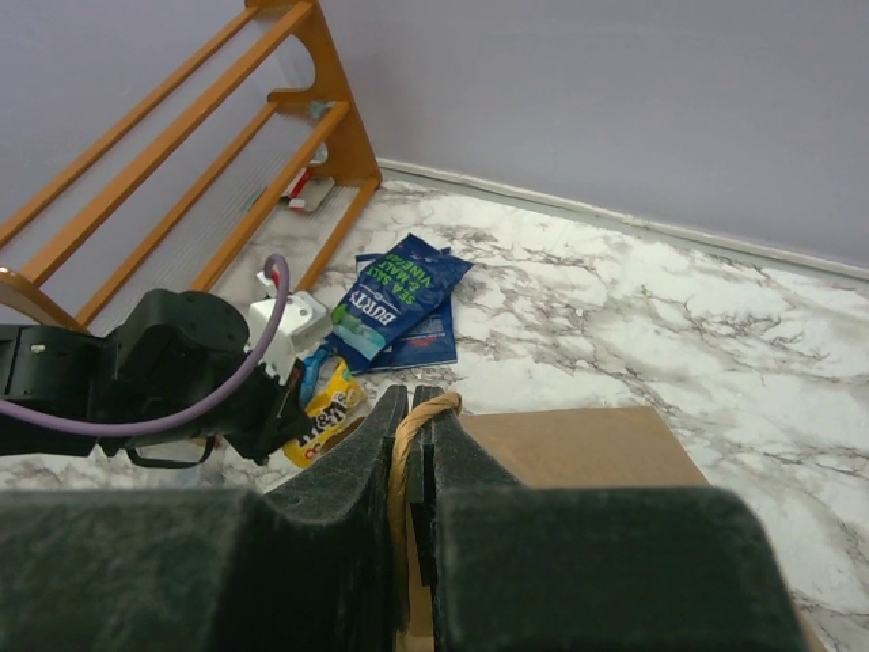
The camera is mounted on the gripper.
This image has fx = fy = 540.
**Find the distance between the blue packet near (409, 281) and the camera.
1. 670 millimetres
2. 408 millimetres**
1.

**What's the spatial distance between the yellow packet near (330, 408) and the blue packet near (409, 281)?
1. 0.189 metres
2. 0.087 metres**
1.

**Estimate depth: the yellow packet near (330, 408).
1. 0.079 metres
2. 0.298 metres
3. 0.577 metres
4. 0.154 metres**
3.

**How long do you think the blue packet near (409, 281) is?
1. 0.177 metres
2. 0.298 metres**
1.

